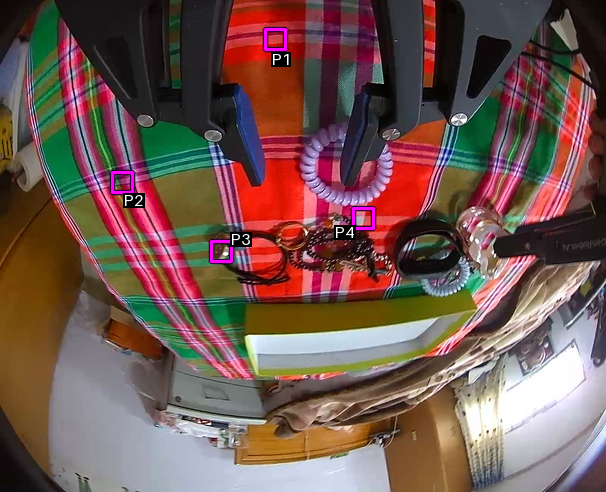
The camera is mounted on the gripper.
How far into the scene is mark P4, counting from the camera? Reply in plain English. It's 159 millimetres away.
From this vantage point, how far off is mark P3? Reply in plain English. Looks like 148 millimetres.
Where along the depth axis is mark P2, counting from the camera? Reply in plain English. Its depth is about 117 millimetres.
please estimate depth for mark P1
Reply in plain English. The camera is 80 millimetres from mark P1.
